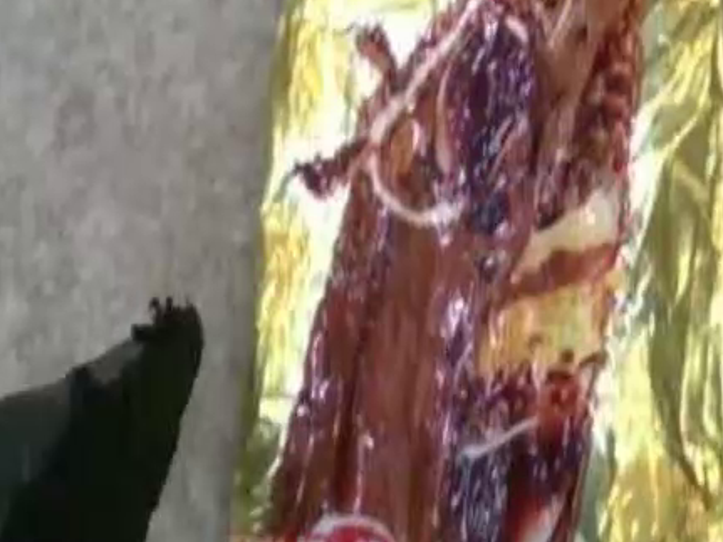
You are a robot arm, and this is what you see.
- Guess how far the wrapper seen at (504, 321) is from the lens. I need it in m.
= 0.110
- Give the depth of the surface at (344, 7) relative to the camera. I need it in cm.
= 13.1
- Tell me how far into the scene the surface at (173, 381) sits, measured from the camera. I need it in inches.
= 4.7
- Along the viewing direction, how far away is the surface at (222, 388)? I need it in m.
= 0.134
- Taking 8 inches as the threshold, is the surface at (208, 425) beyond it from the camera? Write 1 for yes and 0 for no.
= 0
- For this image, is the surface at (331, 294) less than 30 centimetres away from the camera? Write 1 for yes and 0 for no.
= 1
